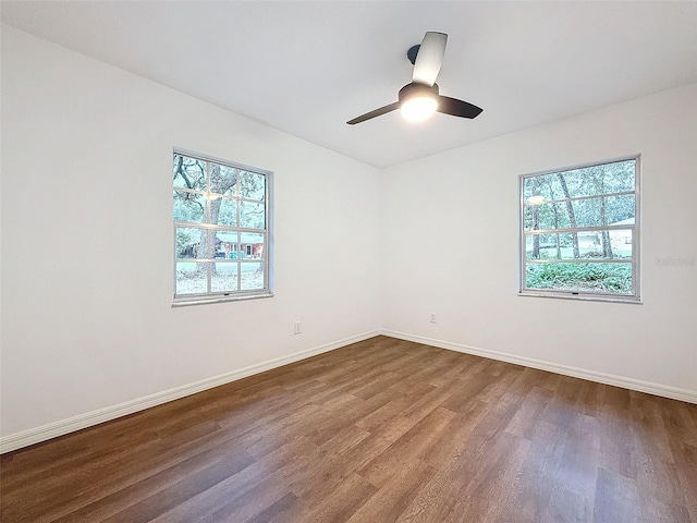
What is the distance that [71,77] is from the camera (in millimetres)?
2033

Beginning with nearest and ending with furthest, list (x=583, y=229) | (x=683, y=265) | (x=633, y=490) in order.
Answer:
(x=633, y=490) → (x=683, y=265) → (x=583, y=229)

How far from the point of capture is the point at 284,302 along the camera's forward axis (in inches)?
131

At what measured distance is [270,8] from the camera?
66.9 inches

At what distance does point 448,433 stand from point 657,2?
9.26 ft

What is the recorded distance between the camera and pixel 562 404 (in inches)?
94.6

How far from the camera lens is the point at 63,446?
6.15 ft

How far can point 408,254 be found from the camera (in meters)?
4.31

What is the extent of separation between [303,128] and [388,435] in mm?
2990

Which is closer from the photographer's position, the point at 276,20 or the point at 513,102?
the point at 276,20

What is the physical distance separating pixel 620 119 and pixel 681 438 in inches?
103

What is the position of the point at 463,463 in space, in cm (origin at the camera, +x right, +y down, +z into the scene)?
(66, 116, 170)

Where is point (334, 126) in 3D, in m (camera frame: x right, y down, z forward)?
(-0.15, -1.45, 3.20)

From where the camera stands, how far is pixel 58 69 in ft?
6.52

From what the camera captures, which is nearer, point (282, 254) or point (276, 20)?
point (276, 20)

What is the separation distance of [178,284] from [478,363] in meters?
3.21

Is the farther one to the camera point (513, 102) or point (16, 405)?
point (513, 102)

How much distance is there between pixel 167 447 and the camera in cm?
186

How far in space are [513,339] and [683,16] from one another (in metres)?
2.83

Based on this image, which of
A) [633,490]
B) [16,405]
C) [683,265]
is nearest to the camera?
[633,490]

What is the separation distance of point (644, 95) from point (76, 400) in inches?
201

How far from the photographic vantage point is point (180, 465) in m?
1.69

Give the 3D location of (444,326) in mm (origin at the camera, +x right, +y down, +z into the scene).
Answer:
(1273, 856, 3924)
